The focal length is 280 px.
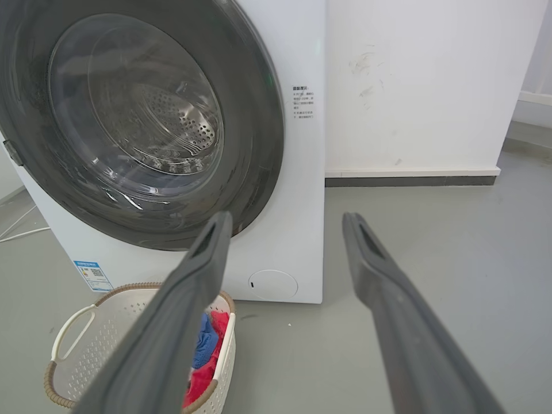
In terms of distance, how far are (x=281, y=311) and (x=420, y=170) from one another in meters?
0.761

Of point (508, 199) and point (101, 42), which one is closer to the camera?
point (101, 42)

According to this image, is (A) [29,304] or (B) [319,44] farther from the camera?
(A) [29,304]

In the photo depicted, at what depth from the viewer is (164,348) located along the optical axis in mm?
66

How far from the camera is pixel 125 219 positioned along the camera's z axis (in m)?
0.554

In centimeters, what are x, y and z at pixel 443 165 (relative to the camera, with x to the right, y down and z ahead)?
(62.8, -15.5, 104.9)

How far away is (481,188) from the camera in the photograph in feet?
3.484

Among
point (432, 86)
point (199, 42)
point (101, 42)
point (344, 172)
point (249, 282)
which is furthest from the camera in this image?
point (344, 172)

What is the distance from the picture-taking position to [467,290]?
701mm

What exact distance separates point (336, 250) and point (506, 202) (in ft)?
2.175

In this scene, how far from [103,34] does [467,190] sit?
47.11 inches

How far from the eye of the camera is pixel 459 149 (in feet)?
3.311

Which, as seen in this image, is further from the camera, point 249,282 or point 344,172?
point 344,172

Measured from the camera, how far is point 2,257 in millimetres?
966

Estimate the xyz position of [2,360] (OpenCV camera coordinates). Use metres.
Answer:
(-0.638, 0.359, 0.642)

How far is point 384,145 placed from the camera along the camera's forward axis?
102.8 centimetres

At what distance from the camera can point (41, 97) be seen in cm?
45.7

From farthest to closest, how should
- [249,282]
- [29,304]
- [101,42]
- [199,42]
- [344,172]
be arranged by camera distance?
1. [344,172]
2. [29,304]
3. [249,282]
4. [101,42]
5. [199,42]

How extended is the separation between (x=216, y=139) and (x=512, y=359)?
732 millimetres

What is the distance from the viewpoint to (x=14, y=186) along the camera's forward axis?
1.218 meters

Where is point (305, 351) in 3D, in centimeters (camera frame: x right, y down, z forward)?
(6.3, 31.2, 61.4)

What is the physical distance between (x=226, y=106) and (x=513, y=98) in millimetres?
1009

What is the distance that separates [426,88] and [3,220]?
5.536 feet
